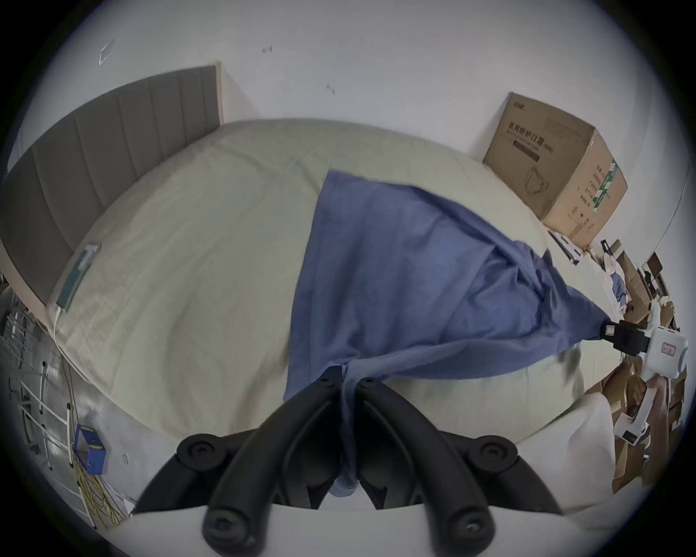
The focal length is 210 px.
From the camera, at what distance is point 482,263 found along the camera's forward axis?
0.29 m

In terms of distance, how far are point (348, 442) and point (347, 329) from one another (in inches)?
4.99

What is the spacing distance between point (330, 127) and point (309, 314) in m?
0.83

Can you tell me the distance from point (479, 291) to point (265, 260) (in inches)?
11.56

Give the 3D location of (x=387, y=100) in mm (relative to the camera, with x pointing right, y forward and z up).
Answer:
(190, 746, 875)

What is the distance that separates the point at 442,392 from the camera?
17.9cm

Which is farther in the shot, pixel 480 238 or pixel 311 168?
pixel 311 168

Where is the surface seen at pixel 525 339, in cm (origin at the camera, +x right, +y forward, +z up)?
(25.2, 21.4, -8.5)

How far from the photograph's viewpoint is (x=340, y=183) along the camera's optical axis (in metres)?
0.38

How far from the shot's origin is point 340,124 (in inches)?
30.00

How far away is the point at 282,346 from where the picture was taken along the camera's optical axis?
18.8cm

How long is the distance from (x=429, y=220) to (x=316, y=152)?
0.36 meters

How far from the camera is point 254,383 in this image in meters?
0.16

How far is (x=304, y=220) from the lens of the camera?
303 millimetres

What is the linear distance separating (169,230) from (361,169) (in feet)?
1.40

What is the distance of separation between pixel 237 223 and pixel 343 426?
0.30 meters

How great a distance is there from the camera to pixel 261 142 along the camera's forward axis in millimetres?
520

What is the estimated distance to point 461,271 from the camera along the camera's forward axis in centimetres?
27.2

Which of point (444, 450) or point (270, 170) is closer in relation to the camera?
point (444, 450)

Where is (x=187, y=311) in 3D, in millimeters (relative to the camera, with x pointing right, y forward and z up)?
(-184, 188, -37)

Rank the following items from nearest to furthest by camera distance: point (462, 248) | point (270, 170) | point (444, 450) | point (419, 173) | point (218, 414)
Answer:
point (444, 450) → point (218, 414) → point (462, 248) → point (270, 170) → point (419, 173)

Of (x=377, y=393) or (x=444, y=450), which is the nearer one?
(x=444, y=450)

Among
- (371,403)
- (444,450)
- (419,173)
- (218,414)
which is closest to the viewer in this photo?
(444,450)
